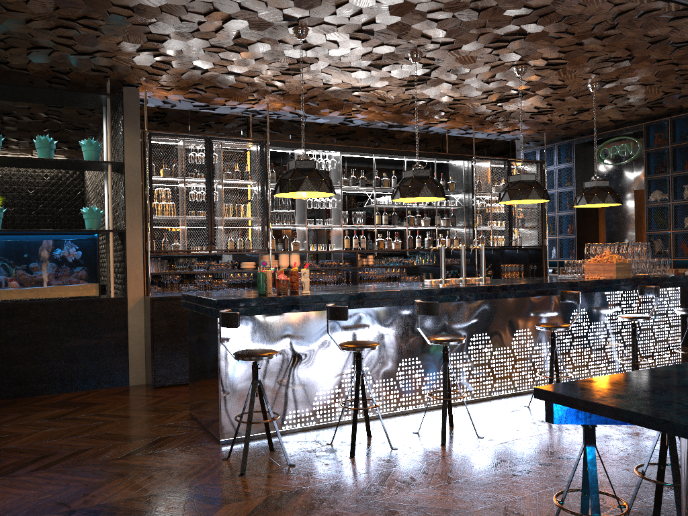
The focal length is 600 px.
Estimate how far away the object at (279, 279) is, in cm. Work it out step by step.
Edges: (283, 268), (278, 295)
True span ≈ 24.6 cm
Apparent span = √((283 - 278)² + (295 - 268)²) = 27 px
Depth = focal length × true span / apparent span = 600 × 24.6 / 27 = 546.7 cm
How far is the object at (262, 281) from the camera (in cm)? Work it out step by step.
Edges: (262, 269), (262, 295)
True span ≈ 22.6 cm
Apparent span = 295 - 269 = 26 px
Depth = focal length × true span / apparent span = 600 × 22.6 / 26 = 521.5 cm
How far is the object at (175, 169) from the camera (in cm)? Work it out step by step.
Edges: (175, 159), (175, 177)
True span ≈ 24.4 cm
Apparent span = 177 - 159 = 18 px
Depth = focal length × true span / apparent span = 600 × 24.4 / 18 = 813.3 cm
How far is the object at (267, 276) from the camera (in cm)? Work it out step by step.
Edges: (266, 262), (261, 295)
True span ≈ 30.1 cm
Apparent span = √((266 - 261)² + (295 - 262)²) = 33 px
Depth = focal length × true span / apparent span = 600 × 30.1 / 33 = 547.3 cm
